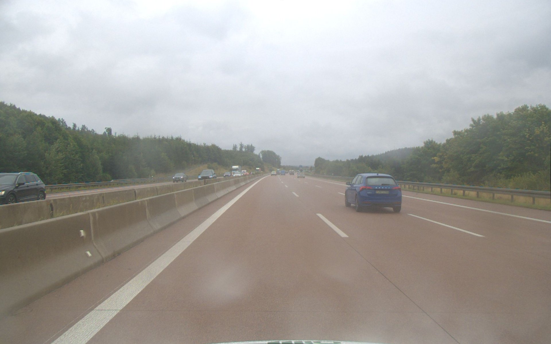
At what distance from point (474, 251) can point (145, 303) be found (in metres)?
6.61

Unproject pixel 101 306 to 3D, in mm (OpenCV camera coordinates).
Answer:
(-1985, 1452, 5148)

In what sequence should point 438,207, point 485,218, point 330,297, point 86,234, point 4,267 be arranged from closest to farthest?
point 4,267 → point 330,297 → point 86,234 → point 485,218 → point 438,207

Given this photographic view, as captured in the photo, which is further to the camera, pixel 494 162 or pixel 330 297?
pixel 494 162

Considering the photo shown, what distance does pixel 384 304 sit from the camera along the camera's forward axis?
5.37 meters

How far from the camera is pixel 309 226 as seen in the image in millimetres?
12952

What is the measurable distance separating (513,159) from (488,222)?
6496 centimetres

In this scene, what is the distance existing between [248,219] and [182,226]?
264cm

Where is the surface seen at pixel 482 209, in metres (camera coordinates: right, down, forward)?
(8.54, 1.62, 19.56)

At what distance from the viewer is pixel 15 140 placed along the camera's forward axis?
72.9 m

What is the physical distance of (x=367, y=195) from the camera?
16689 mm

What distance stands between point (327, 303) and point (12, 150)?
7937 cm

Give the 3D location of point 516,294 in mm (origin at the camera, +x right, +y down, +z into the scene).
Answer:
(3037, 1529, 5938)

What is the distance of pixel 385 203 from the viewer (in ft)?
52.8

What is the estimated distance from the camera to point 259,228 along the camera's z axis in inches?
481

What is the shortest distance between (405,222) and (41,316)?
38.0 feet

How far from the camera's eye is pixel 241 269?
23.5 feet

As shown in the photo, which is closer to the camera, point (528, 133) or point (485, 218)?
point (485, 218)

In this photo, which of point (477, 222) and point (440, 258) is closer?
point (440, 258)

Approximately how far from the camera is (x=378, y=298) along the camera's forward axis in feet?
18.5

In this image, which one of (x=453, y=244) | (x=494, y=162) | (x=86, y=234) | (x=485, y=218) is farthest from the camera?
(x=494, y=162)

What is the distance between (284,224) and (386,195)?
4617mm

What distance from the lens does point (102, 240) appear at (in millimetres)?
7952
